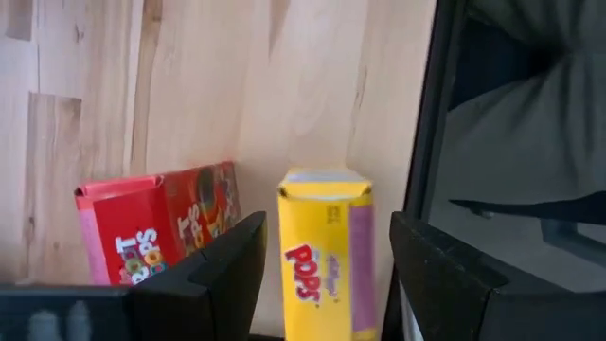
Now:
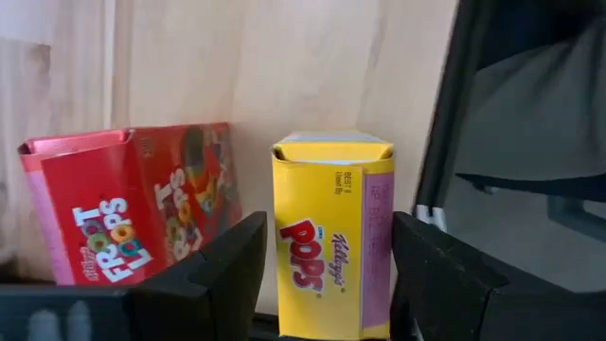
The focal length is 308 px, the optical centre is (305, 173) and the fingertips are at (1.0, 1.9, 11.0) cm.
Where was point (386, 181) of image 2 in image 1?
[367, 212]
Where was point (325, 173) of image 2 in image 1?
[319, 207]
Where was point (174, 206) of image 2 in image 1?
[192, 235]
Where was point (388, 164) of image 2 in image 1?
[368, 198]
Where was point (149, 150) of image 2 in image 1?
[174, 190]
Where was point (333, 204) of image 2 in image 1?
[326, 231]
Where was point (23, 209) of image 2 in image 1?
[49, 242]
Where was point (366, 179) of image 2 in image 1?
[352, 211]
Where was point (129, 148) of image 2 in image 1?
[160, 190]
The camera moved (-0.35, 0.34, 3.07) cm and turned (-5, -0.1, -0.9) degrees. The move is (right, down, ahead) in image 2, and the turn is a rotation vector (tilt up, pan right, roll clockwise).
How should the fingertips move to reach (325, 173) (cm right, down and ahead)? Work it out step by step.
Same point in image 1: (319, 207)
Lens distortion: small
Without the rotation = (319, 207) rotated by (5, 0.1, 0.9) degrees = (319, 180)
Disparity in y = 180 - 173 = 7 px, too small to triangulate
Estimated depth: about 10.3 cm
Right of the camera = (x - centre x) * depth / focal length = (325 - 305) * 10.3 / 308 = 0.7 cm
Down from the camera = (y - centre y) * depth / focal length = (173 - 173) * 10.3 / 308 = 0.0 cm
From the fingertips = (right, down, depth) - fingertips = (0.7, 0.0, 10.3) - (1.0, 1.9, 11.0) = (-0.3, -1.9, -0.7) cm
Is that point where the fingertips would close? no
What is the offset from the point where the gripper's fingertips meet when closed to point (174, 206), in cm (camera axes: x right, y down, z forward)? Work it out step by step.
Same point in image 1: (192, 235)
Lens distortion: small
Without the rotation = (192, 235) rotated by (5, 0.1, 0.9) degrees = (193, 206)
Disparity in x = 193 - 174 = 19 px
Pixels from centre = 193 - 305 = -112 px
Depth = (focal length * move right - pixels from centre * move ahead) / disparity = (308 * (-0.35) - (-112) * 3.07) / 19 = (-107.8 - (-343.84)) / 19 = 236.04 / 19 = 12.4 cm
Right of the camera = (x - centre x) * depth / focal length = (174 - 305) * 12.4 / 308 = -5.3 cm
Down from the camera = (y - centre y) * depth / focal length = (206 - 173) * 12.4 / 308 = 1.3 cm
From the fingertips = (right, down, depth) - fingertips = (-5.3, 1.3, 12.4) - (1.0, 1.9, 11.0) = (-6.3, -0.6, 1.4) cm
Is that point where the fingertips would close? no
